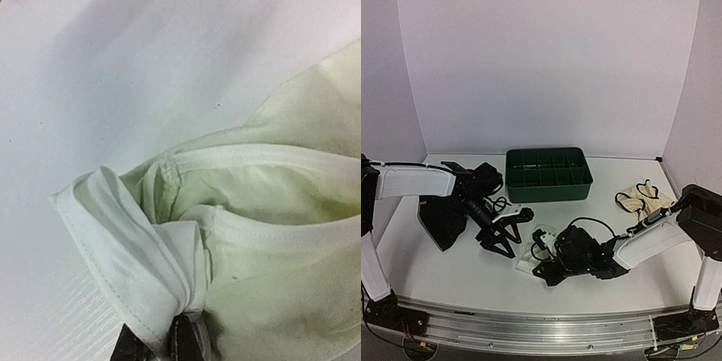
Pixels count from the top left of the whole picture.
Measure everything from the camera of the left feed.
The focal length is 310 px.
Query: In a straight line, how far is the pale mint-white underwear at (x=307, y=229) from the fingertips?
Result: approx. 2 in
